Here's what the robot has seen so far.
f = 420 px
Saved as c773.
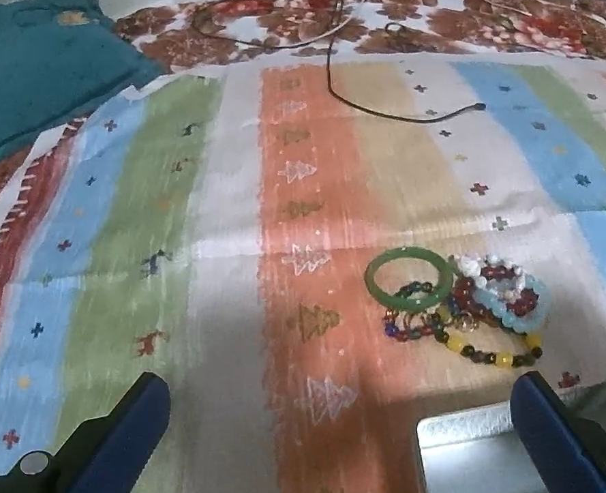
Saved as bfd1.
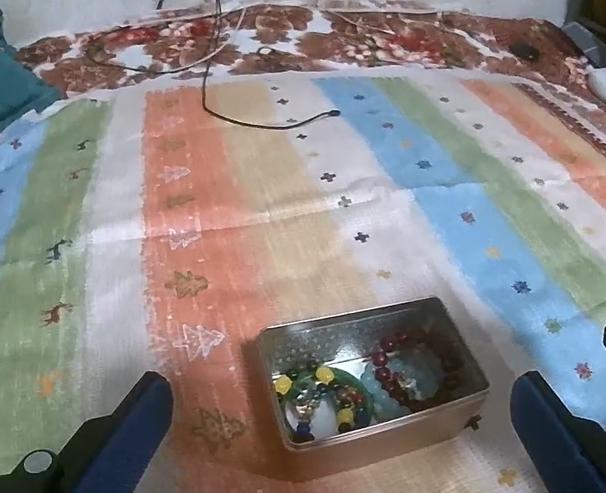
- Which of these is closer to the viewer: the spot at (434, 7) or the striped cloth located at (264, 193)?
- The striped cloth located at (264, 193)
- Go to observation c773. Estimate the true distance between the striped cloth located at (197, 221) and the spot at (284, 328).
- 157 millimetres
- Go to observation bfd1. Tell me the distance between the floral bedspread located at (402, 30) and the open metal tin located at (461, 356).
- 961 millimetres
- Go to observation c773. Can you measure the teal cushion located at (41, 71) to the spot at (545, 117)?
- 850 millimetres
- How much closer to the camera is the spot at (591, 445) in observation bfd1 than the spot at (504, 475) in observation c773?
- 158 millimetres
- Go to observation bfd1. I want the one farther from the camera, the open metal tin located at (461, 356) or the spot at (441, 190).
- The spot at (441, 190)
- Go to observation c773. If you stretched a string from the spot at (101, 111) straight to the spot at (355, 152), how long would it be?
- 418 millimetres
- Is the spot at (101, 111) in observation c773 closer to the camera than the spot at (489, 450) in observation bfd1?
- No
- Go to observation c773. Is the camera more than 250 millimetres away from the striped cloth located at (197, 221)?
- Yes
